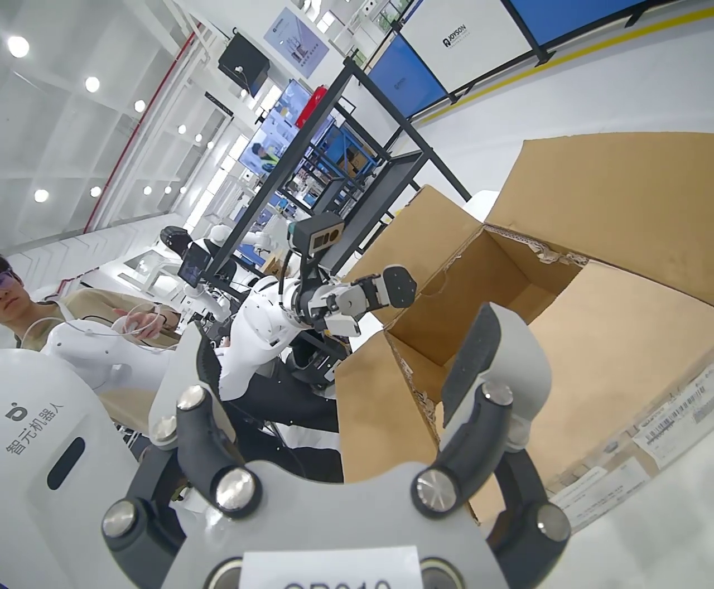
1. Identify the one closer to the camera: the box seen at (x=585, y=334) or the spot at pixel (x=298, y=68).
The box seen at (x=585, y=334).
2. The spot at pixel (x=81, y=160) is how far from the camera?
About 367.7 centimetres.
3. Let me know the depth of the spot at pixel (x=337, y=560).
About 5.0 centimetres.
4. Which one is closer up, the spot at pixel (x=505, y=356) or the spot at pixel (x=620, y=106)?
The spot at pixel (x=505, y=356).
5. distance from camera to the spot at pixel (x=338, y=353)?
About 117.6 centimetres.
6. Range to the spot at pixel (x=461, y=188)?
About 92.9 centimetres.
